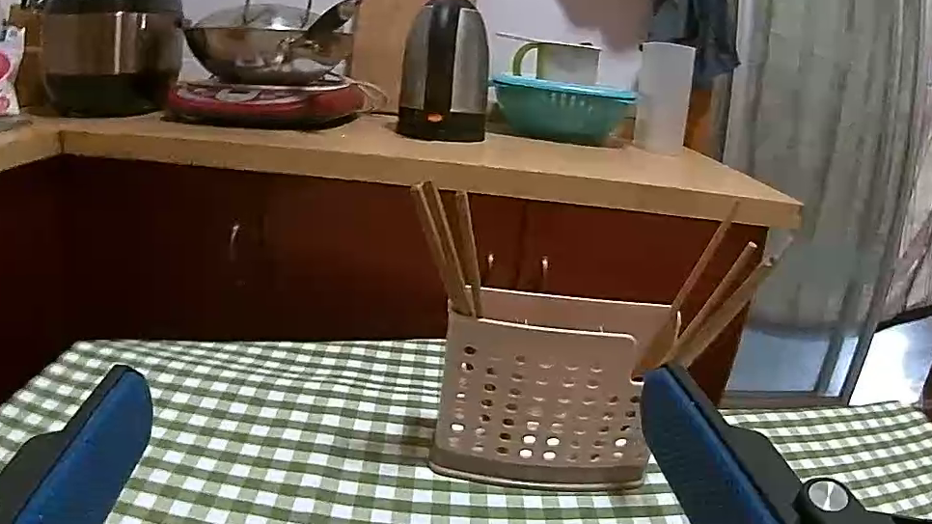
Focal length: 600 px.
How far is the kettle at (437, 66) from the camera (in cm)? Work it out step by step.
True size ~ 13.6 cm
Endpoints: (403, 64), (488, 70)
Size in pixels = sqrt((488 - 403)**2 + (70 - 64)**2) = 85 px
Distance from the camera = focal length * true size / size in pixels = 600 * 13.6 / 85 = 96.0 cm
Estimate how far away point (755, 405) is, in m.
1.508
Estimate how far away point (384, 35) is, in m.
1.236
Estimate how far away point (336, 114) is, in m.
0.969
